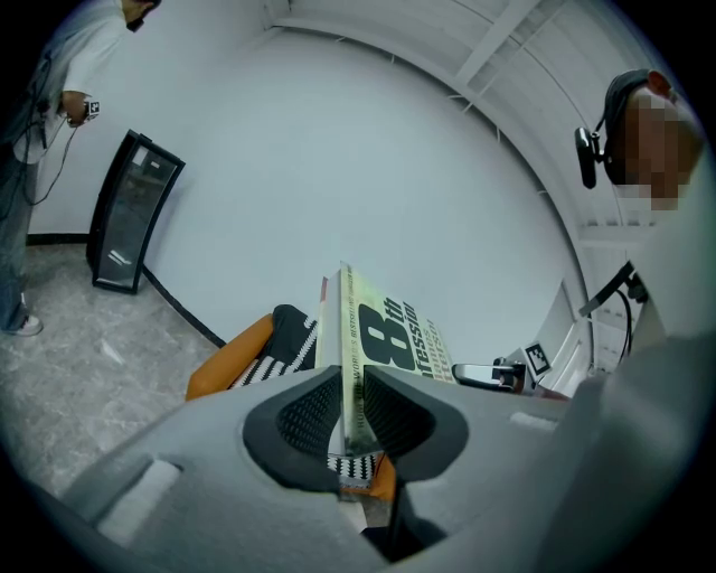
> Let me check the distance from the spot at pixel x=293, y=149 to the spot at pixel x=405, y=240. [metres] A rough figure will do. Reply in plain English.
The distance from the spot at pixel x=293, y=149 to the spot at pixel x=405, y=240 is 0.96 m.
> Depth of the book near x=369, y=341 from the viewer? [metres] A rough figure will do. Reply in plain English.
The depth of the book near x=369, y=341 is 0.14 m.
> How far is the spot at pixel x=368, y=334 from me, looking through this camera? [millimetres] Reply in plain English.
The spot at pixel x=368, y=334 appears at a camera distance of 141 mm.
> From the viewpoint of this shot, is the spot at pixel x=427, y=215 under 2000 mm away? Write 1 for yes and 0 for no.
1
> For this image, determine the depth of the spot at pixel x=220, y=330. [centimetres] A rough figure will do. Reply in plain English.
Along the camera's viewing axis, the spot at pixel x=220, y=330 is 99 cm out.
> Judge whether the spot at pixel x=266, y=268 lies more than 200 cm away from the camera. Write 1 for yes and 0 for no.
0
